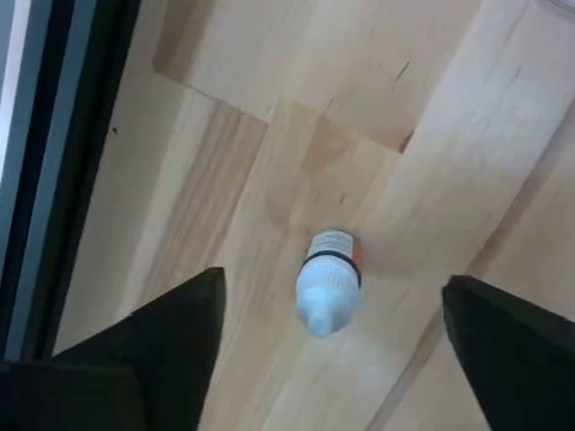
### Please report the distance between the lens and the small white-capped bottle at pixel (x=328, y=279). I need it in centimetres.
10.4 centimetres, roughly.

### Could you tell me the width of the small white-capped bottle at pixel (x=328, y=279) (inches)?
Something like 0.7 inches.

